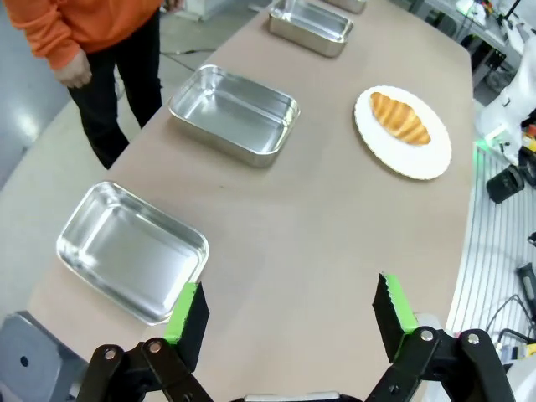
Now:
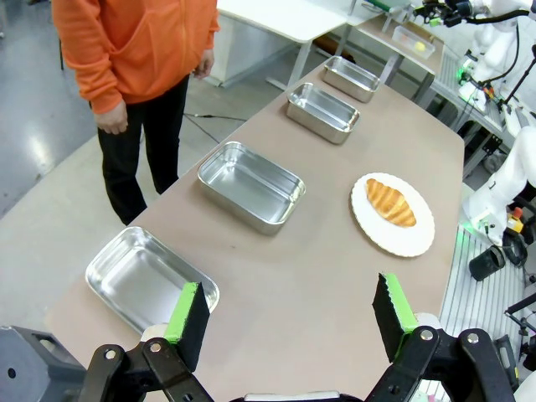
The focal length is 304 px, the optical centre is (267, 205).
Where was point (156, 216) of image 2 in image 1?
[130, 165]
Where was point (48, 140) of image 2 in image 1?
[29, 110]
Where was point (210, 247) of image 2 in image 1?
[196, 191]
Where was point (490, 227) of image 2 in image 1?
[505, 145]
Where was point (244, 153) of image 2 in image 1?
[224, 77]
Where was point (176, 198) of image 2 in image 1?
[150, 140]
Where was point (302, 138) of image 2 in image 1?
[291, 54]
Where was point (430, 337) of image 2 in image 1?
on the gripper
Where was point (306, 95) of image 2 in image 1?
[291, 8]
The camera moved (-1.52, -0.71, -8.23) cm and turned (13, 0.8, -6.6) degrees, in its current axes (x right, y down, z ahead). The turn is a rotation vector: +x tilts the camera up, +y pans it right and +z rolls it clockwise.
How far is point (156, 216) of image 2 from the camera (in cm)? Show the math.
In image 1: (130, 165)
Lens distortion: too large to triangulate
Depth by eye: about 51.5 cm
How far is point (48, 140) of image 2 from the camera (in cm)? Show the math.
In image 1: (29, 110)
Lens distortion: too large to triangulate
Depth by eye: about 159.6 cm
